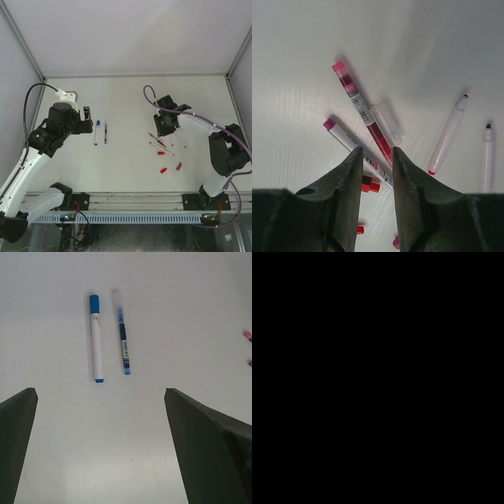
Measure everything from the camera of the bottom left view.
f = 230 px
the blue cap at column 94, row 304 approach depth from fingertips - 23.3 cm
